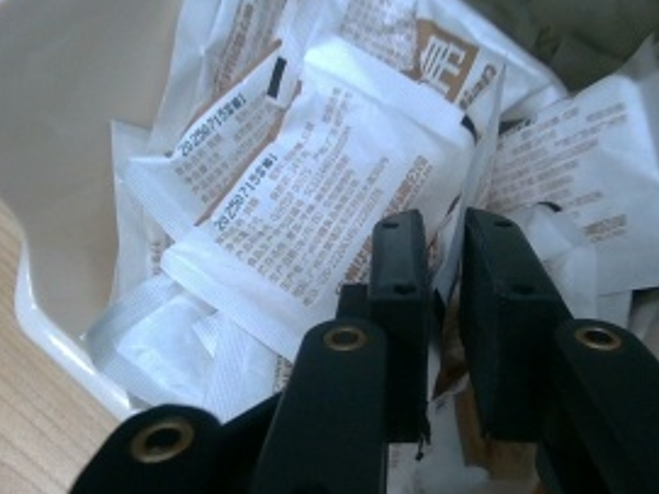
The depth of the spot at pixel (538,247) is 0.104 meters.
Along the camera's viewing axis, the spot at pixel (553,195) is 0.118 meters out.
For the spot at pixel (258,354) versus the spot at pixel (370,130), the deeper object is the spot at pixel (370,130).
